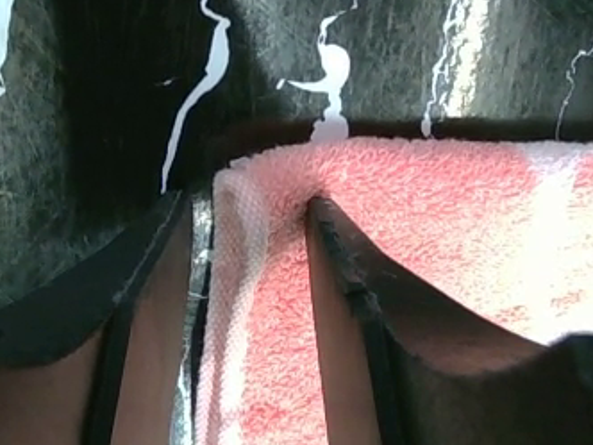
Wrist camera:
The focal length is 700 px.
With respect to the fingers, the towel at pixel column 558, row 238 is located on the right.
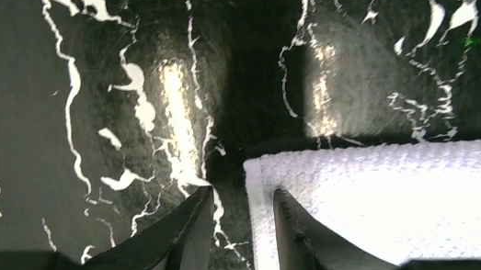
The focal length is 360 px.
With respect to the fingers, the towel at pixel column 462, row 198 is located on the right.
